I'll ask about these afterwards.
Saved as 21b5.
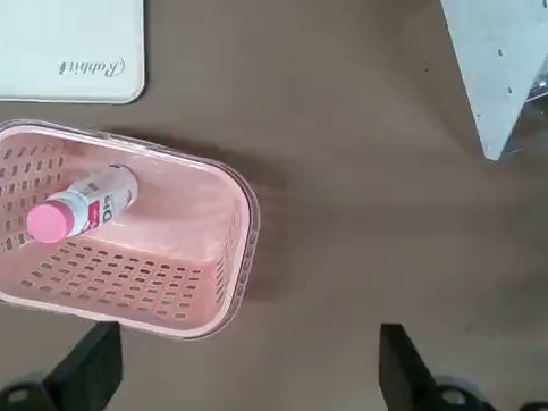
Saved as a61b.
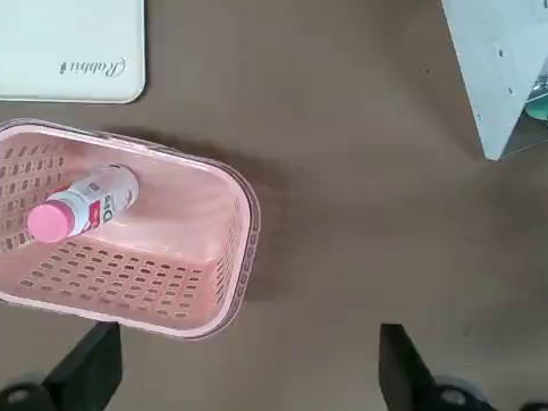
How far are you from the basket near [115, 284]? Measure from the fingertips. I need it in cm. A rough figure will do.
roughly 43 cm

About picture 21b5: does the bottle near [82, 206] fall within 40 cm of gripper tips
yep

